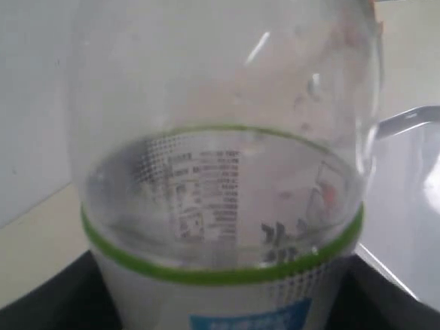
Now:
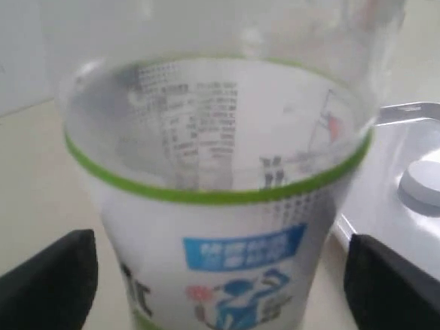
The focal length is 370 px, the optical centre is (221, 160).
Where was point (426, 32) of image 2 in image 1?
[406, 35]
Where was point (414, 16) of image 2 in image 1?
[392, 22]
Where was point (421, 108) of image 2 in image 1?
[418, 113]
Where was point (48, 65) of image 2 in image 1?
[55, 158]
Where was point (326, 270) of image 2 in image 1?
hidden
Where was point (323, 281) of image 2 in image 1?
hidden
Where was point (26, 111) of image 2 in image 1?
[43, 206]
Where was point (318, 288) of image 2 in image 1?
out of view
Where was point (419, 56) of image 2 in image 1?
[405, 61]
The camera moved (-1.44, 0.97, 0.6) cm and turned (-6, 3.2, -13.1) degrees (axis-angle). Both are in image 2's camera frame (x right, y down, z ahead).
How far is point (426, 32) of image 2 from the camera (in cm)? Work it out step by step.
Same point in image 1: (406, 35)
Lens distortion: small
Corrected for the turn = (406, 35) rotated by (6, -3.2, 13.1) degrees = (415, 39)
Disparity in x = 415 − 426 = -11 px
Pixels from centre = 415 − 221 = 194 px
Depth = (focal length × move right − pixels from centre × move ahead) ÷ disparity = (370 × (-1.44) − 194 × 0.6) ÷ (-11) = (-532.8 − 116.4) ÷ (-11) = -649.2 ÷ (-11) = 59.0 cm
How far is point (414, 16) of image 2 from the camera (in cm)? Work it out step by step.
Same point in image 1: (392, 22)
Lens distortion: small
Corrected for the turn = (392, 22) rotated by (6, -3.2, 13.1) degrees = (405, 22)
Disparity in x = 405 − 414 = -9 px, too small to triangulate
Depth by eye ≈ 67.0 cm
